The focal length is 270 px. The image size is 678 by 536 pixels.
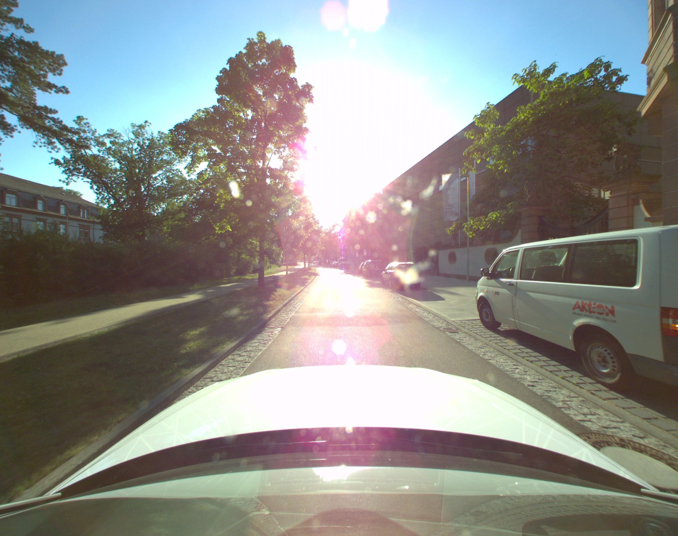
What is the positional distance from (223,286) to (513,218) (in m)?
15.8

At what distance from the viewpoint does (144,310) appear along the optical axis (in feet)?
25.1

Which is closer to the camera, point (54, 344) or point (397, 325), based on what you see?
point (54, 344)

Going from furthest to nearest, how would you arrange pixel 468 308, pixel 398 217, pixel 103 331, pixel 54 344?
pixel 398 217, pixel 468 308, pixel 103 331, pixel 54 344

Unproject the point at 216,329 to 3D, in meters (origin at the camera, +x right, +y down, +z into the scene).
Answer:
(-2.75, 1.35, 6.18)

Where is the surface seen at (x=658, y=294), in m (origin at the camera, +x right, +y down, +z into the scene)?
(3.32, 0.27, 2.81)

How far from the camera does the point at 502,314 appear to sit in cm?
575

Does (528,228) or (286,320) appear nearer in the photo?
(286,320)

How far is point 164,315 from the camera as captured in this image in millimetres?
7151

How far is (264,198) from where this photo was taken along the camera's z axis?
9996mm

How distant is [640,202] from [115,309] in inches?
624

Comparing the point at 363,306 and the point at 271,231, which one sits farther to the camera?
the point at 271,231

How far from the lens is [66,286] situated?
8.96 metres

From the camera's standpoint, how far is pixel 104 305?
835 centimetres

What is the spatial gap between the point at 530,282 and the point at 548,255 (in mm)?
714

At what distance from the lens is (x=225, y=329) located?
6.23 m

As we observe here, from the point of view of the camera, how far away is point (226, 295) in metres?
11.2

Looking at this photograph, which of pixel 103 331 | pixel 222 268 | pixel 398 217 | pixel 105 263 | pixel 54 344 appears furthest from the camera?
pixel 398 217

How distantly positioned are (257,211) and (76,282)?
658 centimetres

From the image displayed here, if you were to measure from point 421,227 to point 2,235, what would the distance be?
3671 cm

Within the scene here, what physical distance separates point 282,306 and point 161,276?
7.89 meters

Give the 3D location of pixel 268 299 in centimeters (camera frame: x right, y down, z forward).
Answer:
(-270, 117, 1053)

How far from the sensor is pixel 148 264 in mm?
13637
